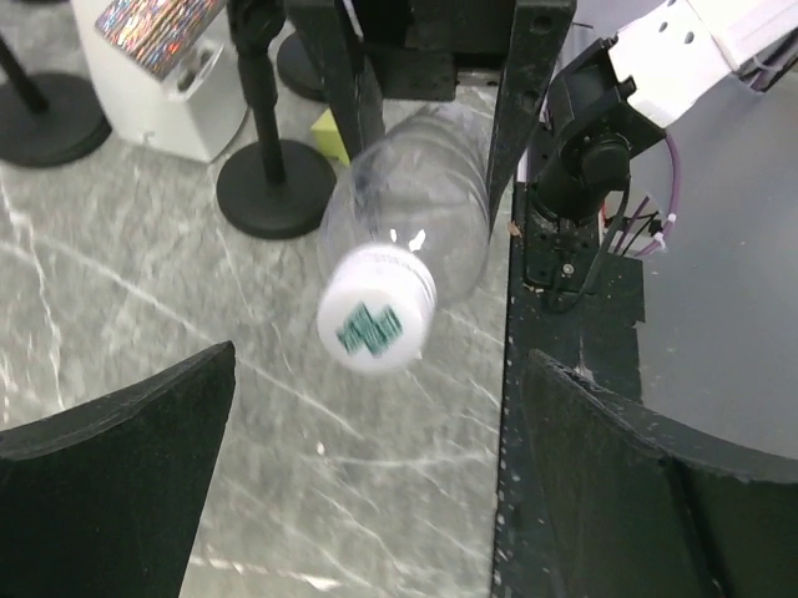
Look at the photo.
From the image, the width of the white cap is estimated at 28 millimeters.
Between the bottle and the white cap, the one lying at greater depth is the bottle.
